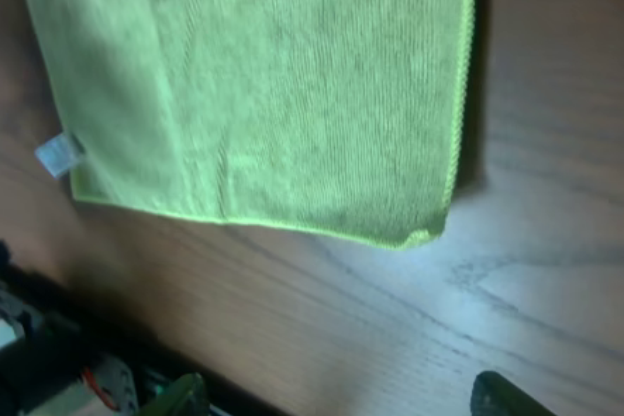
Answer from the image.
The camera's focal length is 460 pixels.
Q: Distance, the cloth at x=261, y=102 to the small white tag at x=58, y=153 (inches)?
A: 7.3 inches
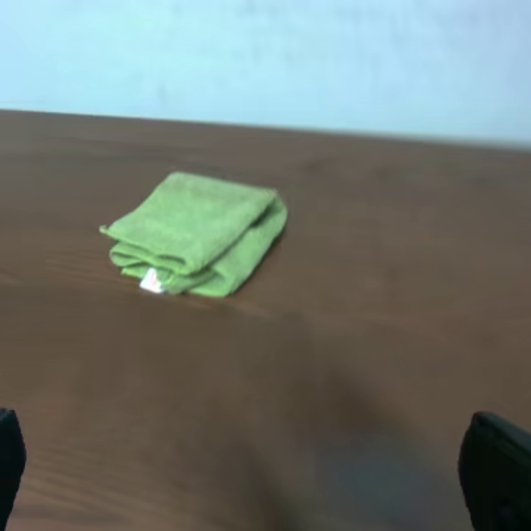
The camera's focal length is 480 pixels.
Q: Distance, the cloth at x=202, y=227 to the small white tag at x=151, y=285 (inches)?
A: 2.9 inches
